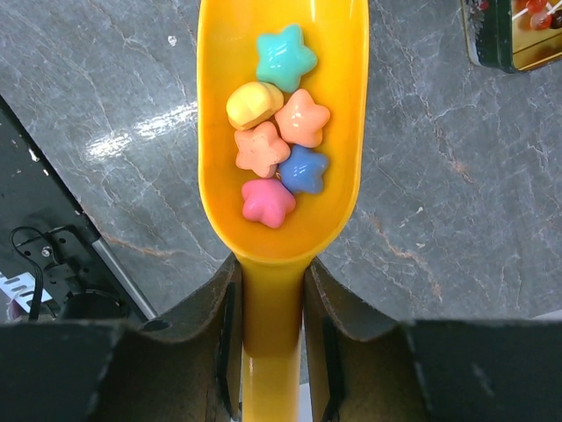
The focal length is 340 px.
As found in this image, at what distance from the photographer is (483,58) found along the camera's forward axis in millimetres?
275

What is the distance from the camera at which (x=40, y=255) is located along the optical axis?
0.351m

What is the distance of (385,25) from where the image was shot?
27.9cm

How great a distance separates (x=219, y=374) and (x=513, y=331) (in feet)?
0.214

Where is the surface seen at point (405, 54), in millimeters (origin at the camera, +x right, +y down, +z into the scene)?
(107, -134, 291)

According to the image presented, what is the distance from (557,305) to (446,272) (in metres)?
0.185

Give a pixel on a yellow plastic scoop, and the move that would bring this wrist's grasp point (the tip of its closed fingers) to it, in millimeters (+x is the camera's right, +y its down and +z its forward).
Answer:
[220,105], offset (-19, -59, -24)

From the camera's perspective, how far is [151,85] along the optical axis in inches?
11.29

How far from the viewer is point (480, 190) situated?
0.361m

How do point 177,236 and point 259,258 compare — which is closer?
point 259,258

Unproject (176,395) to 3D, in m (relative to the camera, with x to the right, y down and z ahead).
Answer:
(-0.017, 0.030, 0.056)

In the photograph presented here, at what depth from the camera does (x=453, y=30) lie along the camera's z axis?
284 mm

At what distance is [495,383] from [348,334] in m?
0.034

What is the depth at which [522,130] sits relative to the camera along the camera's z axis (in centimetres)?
33.2

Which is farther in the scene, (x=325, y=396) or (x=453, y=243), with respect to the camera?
(x=453, y=243)

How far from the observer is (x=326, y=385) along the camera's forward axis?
77 mm

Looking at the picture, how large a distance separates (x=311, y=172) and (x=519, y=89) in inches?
11.62

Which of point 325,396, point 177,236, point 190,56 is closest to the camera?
point 325,396
